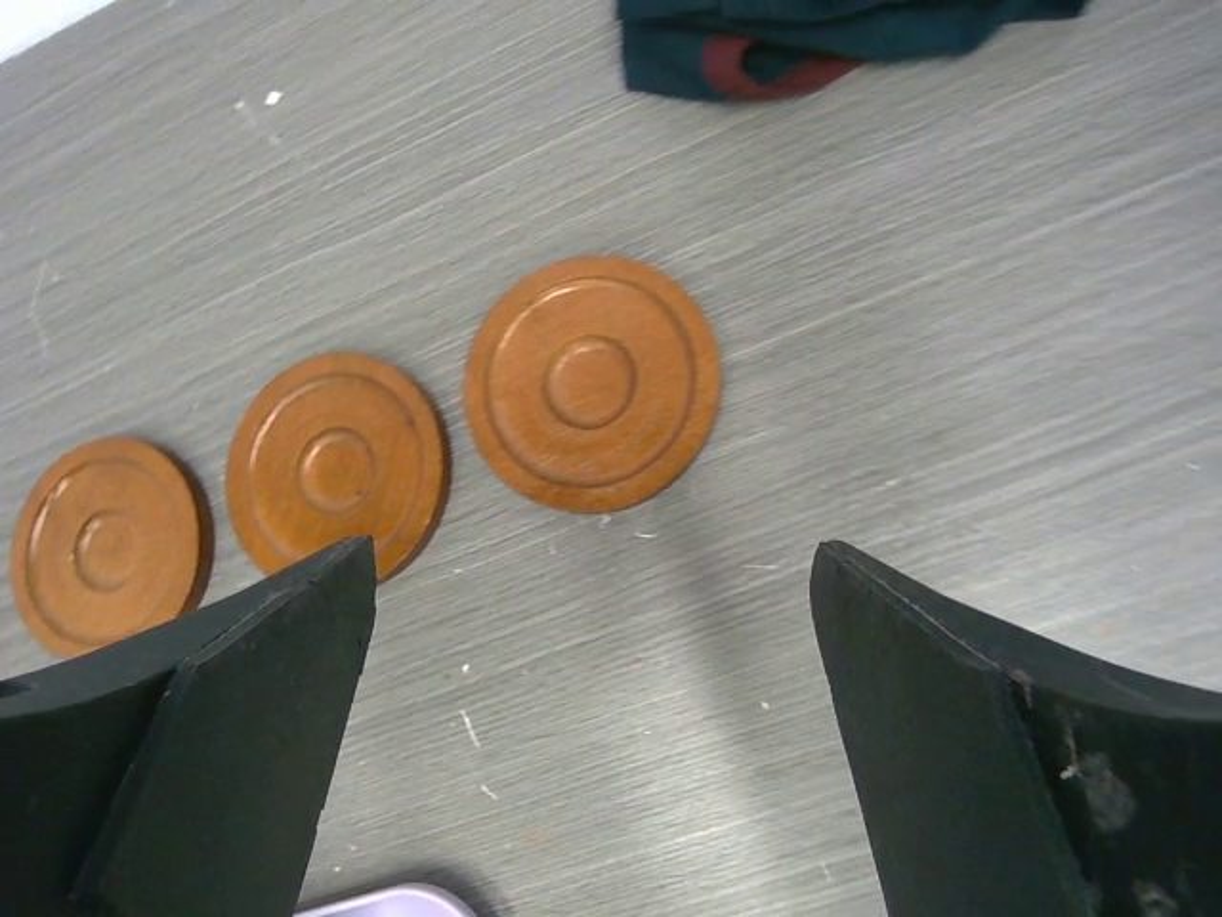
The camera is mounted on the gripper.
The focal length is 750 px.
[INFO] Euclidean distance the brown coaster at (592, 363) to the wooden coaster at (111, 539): 251 mm
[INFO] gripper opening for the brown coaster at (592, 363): 107 mm
